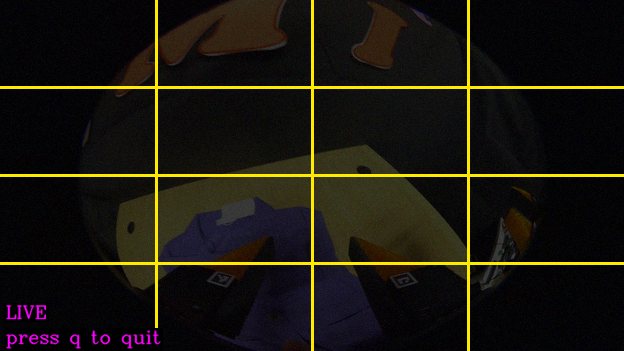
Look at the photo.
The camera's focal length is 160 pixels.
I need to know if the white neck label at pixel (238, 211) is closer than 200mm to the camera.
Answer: No.
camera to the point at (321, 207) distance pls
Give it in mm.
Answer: 424mm.
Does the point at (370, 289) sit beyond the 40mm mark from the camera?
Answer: Yes.
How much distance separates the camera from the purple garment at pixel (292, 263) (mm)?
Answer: 299mm.
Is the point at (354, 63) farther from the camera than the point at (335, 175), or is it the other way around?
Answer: The point at (335, 175).
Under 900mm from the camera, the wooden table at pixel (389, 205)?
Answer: Yes.
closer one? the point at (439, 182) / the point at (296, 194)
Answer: The point at (296, 194).
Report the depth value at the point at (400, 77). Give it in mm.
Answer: 325mm.
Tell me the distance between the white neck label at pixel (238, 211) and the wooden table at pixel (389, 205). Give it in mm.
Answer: 446mm.
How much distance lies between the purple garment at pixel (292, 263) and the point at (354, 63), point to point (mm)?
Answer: 546mm.
